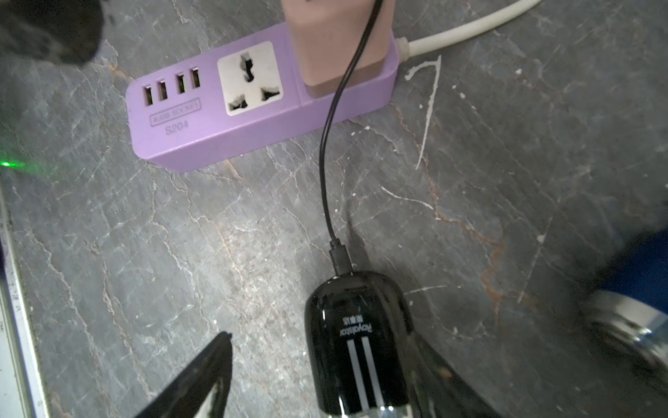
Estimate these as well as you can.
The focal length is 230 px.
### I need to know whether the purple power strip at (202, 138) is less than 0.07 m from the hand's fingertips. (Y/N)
N

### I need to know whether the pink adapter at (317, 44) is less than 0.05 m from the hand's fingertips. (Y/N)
N

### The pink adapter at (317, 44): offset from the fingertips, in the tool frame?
left: 0.003 m, then up: 0.101 m, then forward: 0.047 m

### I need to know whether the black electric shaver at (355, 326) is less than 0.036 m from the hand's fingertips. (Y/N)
Y

